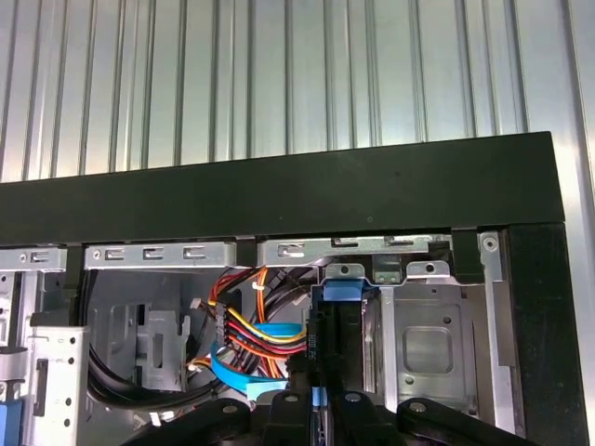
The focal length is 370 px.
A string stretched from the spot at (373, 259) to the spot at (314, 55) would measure 26.9 centimeters.
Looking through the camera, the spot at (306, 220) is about 15.5 centimeters away.
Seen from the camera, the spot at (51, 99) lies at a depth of 42.8 centimeters.
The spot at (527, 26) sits 31.7 centimeters from the camera.
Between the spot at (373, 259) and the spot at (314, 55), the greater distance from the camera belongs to the spot at (314, 55).
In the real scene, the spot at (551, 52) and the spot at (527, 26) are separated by 3.2 centimeters, point to point.
